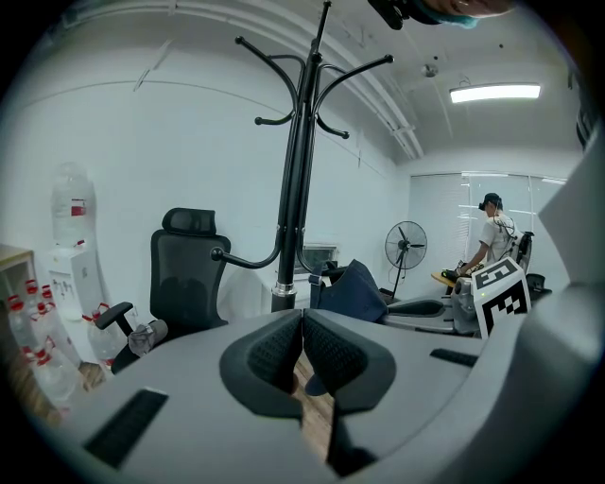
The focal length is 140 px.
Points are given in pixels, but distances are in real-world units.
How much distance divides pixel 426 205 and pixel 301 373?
3431 mm

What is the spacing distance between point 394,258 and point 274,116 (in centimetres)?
285.3

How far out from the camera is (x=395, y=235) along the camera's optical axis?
2.363m

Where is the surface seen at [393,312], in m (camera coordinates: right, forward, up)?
(0.138, 0.182, -0.108)

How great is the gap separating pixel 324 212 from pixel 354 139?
4.473ft

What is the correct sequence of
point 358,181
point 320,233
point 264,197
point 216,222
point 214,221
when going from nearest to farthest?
point 214,221, point 216,222, point 264,197, point 320,233, point 358,181

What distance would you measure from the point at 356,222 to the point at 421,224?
165.2cm

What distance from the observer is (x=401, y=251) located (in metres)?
2.366

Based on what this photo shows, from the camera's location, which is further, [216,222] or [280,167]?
[280,167]

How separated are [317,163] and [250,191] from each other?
860mm

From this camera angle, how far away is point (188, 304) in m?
0.709

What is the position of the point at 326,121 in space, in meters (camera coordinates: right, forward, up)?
(0.314, 1.528, 1.563)

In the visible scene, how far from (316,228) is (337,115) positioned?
1.689 meters

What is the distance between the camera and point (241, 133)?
102.9 centimetres

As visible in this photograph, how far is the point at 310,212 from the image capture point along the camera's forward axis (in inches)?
60.81

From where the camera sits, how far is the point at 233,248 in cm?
113.5

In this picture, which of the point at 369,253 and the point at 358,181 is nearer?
the point at 358,181

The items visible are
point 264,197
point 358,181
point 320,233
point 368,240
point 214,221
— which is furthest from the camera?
point 368,240

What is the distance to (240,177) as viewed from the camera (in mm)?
1094

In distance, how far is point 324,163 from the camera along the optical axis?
5.184ft

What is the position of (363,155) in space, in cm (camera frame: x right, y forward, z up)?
(98.4, 200.5, 138.8)

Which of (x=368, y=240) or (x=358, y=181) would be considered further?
(x=368, y=240)

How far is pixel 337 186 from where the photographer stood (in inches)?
68.59
